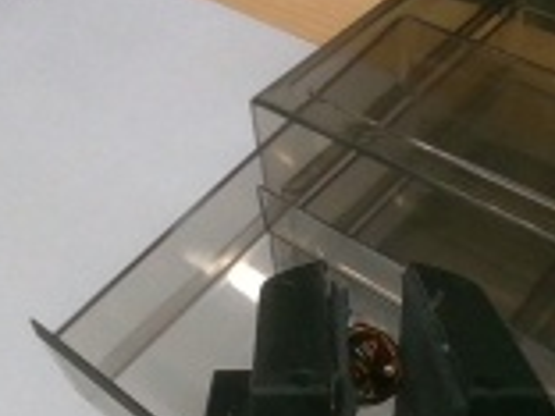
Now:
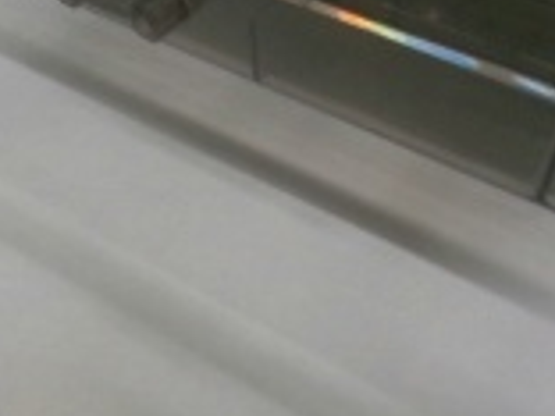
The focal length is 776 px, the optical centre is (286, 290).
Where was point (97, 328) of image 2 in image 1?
out of view
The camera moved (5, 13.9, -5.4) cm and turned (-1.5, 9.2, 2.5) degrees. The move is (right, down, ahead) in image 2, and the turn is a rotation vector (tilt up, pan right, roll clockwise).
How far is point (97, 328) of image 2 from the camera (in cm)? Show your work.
Match in image 1: out of view, so can't triangulate
Estimated depth ≈ 22.5 cm
